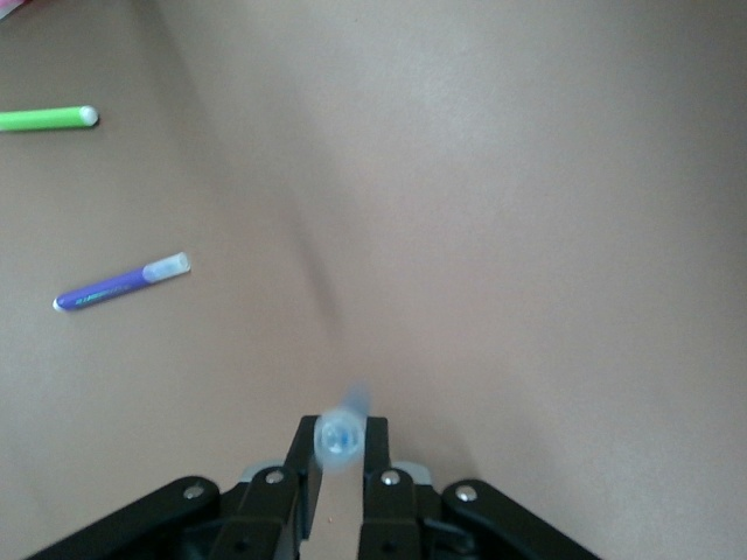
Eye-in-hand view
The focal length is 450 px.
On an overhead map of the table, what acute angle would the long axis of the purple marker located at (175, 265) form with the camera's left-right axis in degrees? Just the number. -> 17
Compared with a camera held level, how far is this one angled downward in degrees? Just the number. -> 78
